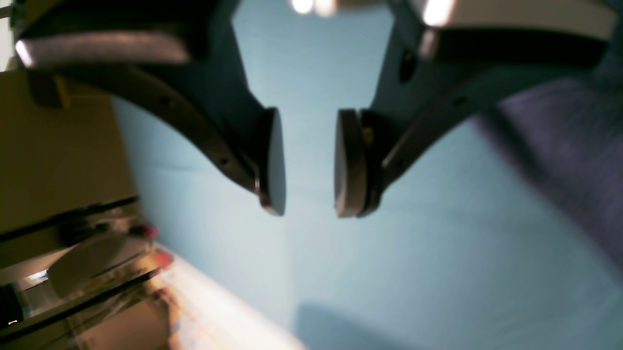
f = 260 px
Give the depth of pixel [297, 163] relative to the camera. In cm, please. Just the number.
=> 28.9
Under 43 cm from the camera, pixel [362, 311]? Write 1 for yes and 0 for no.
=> 1
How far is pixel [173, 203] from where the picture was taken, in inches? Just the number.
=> 22.4
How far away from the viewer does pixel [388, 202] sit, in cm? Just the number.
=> 22.6
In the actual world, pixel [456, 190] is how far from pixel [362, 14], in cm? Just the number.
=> 15.1
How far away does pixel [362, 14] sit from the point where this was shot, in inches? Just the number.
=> 7.9
